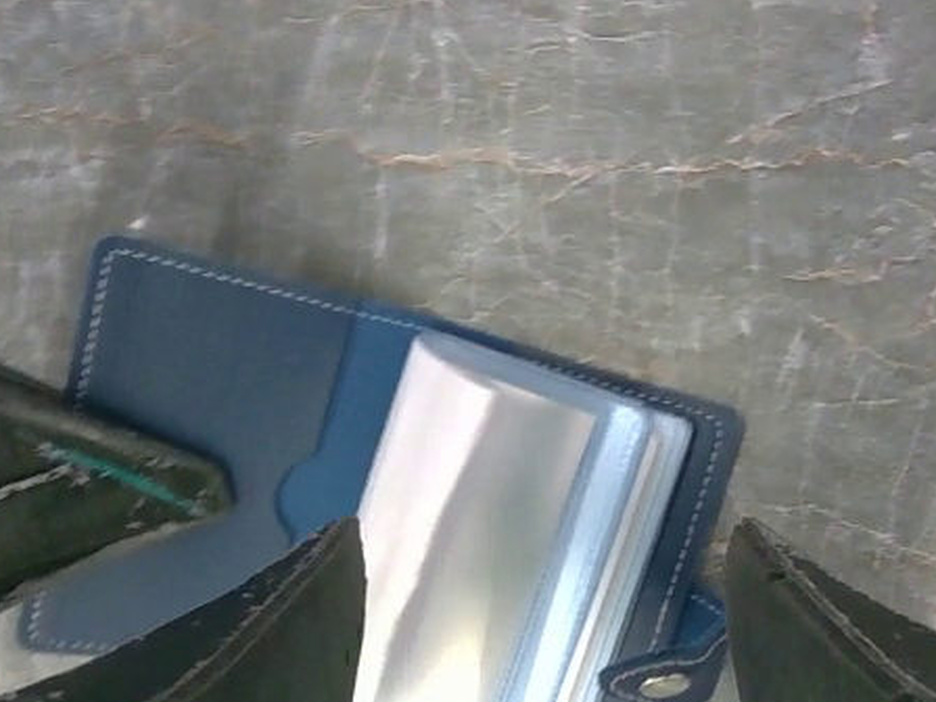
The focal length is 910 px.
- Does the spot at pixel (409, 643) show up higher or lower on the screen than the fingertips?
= lower
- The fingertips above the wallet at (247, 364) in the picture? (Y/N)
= N
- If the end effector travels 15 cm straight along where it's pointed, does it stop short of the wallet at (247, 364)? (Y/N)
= N
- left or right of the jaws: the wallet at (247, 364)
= left
